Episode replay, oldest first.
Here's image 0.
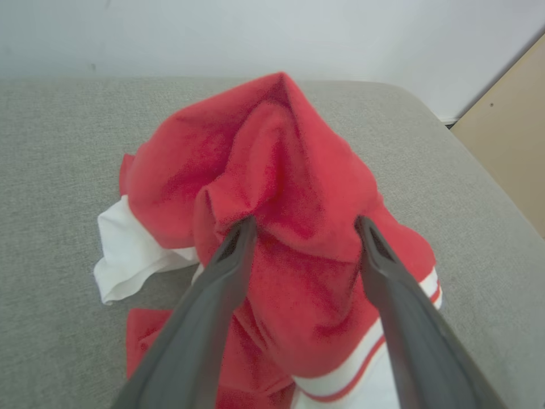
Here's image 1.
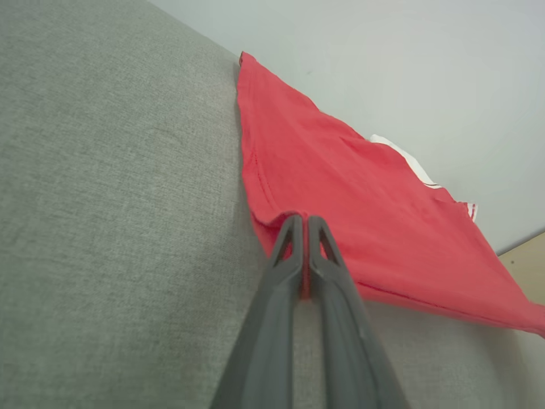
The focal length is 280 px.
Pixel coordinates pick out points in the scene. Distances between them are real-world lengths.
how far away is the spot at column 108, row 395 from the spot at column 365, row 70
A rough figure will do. The distance separating the spot at column 365, row 70 and the spot at column 108, row 395 is roughly 66 cm.
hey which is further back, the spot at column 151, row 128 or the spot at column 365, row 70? Of the pair the spot at column 151, row 128 and the spot at column 365, row 70, the one farther out is the spot at column 365, row 70.
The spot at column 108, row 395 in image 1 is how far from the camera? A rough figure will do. From where the picture was taken, the spot at column 108, row 395 in image 1 is about 10 cm away.
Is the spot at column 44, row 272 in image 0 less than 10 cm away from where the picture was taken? No.
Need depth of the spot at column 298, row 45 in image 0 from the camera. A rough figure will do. Seen from the camera, the spot at column 298, row 45 in image 0 lies at a depth of 55 cm.
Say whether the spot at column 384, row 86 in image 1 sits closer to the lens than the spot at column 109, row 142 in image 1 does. No.
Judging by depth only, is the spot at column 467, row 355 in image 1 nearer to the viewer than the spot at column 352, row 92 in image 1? Yes.
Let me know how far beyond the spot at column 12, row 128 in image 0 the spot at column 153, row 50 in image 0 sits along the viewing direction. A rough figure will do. The offset in depth of the spot at column 153, row 50 in image 0 relative to the spot at column 12, row 128 in image 0 is 24 cm.
